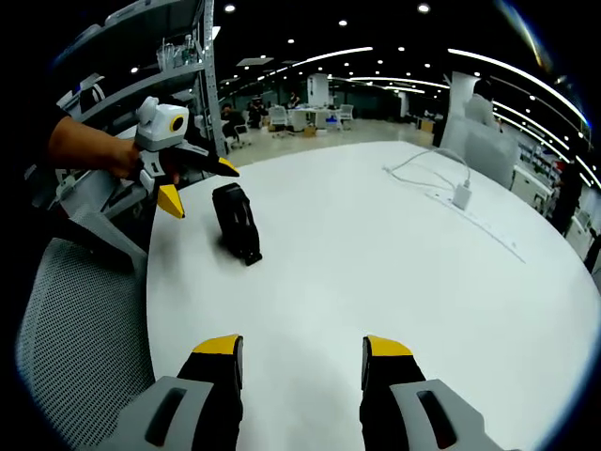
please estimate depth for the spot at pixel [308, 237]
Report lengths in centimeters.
29.0

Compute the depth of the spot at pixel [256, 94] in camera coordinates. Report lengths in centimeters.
418.6

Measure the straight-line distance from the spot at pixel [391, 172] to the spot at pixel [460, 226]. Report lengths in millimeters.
263

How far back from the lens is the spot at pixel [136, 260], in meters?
0.260

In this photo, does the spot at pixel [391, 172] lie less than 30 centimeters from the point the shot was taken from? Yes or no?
no

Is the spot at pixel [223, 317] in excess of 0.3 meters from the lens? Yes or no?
no

